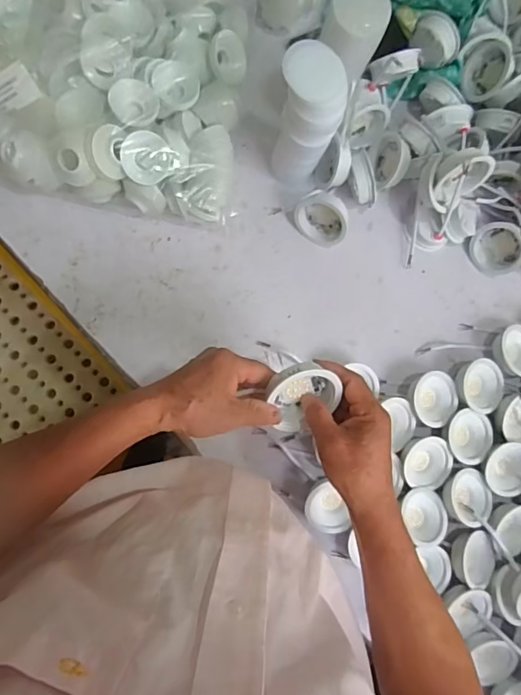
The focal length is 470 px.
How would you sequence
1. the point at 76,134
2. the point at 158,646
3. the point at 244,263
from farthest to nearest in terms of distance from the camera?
the point at 244,263, the point at 76,134, the point at 158,646

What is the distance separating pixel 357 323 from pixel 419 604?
0.37m

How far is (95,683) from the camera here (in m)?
0.20

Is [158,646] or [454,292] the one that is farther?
[454,292]

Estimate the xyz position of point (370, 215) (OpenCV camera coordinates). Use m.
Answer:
(0.153, -0.182, 0.667)

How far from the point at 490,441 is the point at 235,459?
0.34 meters

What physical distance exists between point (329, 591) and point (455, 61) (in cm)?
70.4

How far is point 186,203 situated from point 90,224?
0.13 metres

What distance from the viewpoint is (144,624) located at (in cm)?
23.8

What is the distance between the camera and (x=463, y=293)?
2.214ft

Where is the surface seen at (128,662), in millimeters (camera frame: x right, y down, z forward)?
(-61, 147, 210)

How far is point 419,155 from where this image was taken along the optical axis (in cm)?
63.1

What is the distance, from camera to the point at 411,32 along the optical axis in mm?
688

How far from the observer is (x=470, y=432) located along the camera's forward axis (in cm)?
62.6

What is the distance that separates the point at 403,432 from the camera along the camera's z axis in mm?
612

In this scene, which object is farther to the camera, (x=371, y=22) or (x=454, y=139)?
(x=454, y=139)

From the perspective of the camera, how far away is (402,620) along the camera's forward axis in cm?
36.3

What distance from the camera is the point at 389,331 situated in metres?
0.65

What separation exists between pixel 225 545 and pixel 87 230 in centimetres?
46.6

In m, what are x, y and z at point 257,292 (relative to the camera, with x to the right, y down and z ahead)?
(-0.004, -0.073, 0.637)

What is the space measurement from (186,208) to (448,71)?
420 mm

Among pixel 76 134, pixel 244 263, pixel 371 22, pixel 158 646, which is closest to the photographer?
pixel 158 646

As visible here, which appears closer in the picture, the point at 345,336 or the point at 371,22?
the point at 371,22
